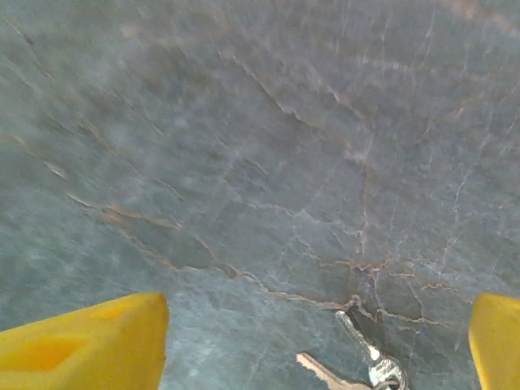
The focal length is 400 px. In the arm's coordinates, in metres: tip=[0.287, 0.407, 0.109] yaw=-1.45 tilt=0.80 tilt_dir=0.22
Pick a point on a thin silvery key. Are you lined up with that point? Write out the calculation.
Thin silvery key: at (384, 369)
Going straight down, the gripper lands at: (341, 309)
Gap right in the image ≈ 0.018 m
Gap up in the image ≈ -0.024 m
Image right, in the arm's axes = (cos(yaw), sin(yaw)) = (cos(-1.45), sin(-1.45)) = (0.121, -0.993)
Image up, in the arm's axes = (-sin(yaw), cos(yaw)) = (0.993, 0.121)
Move = gap right * image right + gap up * image up = 0.018 * (0.121, -0.993) + (-0.024) * (0.993, 0.121) = (-0.022, -0.021) m
Target = tip + move = (0.287, 0.407) + (-0.022, -0.021) = (0.265, 0.386) m
Length of the move = sqrt((-0.022)^2 + (-0.021)^2) = 0.030 m
Lined up (within 0.02 m)? 0.030 >= 0.02, so no
